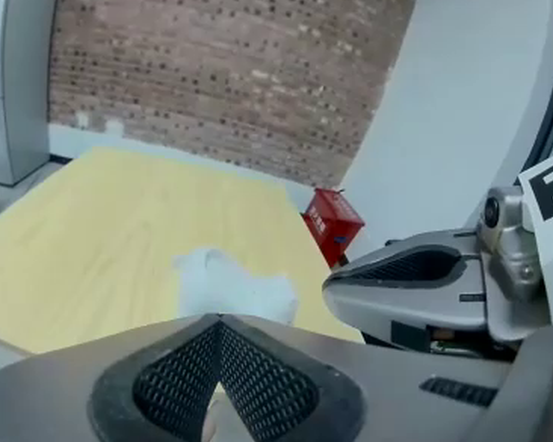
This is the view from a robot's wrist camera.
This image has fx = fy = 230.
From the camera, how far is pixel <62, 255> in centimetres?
21.2
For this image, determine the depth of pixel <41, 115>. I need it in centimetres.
97.4
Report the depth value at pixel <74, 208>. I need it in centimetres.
28.1
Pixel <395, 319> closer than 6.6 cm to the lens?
No.
